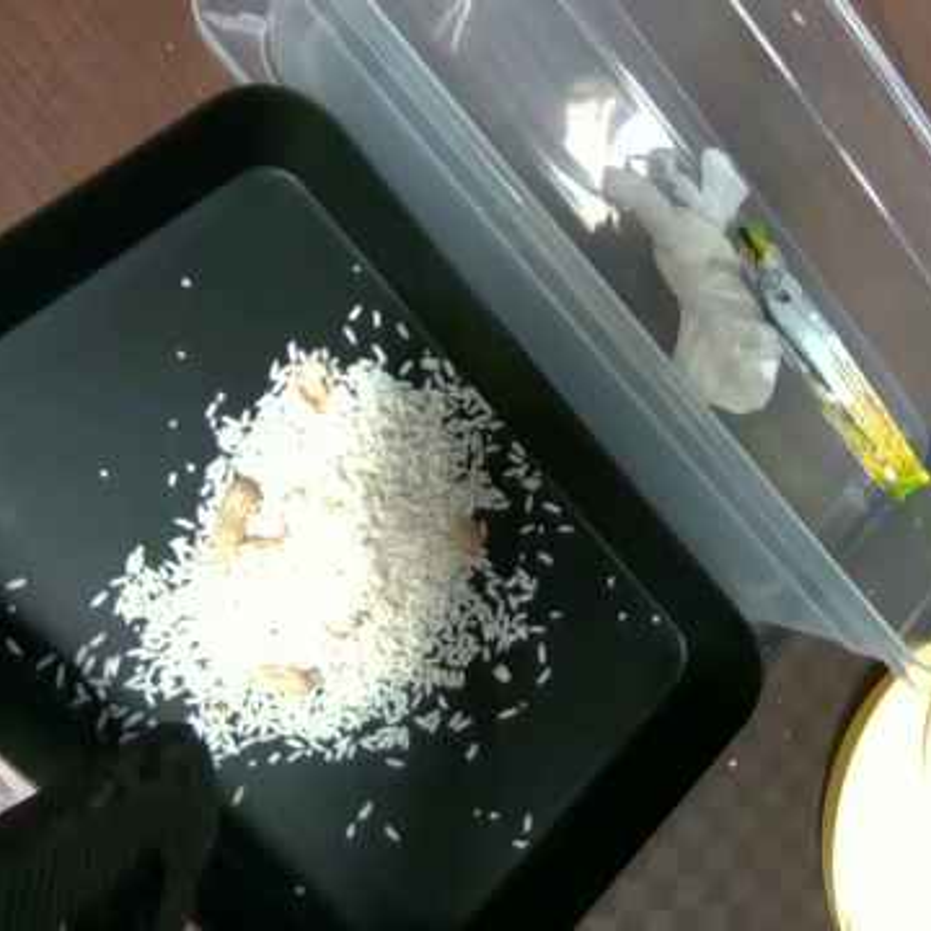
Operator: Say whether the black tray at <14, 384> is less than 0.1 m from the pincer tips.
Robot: nope
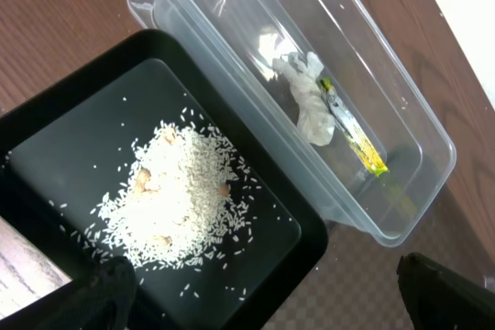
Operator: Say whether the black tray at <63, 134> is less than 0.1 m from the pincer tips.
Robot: nope
